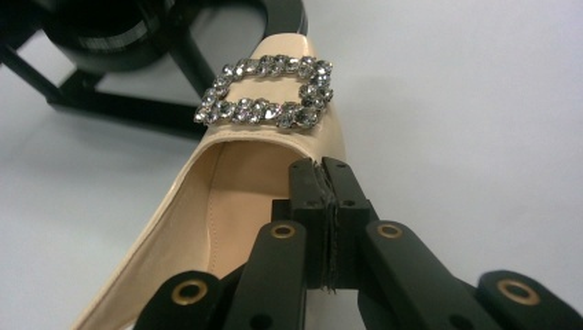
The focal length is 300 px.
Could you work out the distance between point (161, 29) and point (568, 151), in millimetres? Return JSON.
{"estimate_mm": 224}
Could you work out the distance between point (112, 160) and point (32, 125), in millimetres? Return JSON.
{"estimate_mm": 151}
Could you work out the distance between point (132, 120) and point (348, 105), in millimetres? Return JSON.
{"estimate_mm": 192}
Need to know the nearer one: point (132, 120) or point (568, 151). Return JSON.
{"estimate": "point (568, 151)"}
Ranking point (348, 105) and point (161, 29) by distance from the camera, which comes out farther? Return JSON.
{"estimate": "point (348, 105)"}
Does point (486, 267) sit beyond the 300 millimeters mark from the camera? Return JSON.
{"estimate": false}
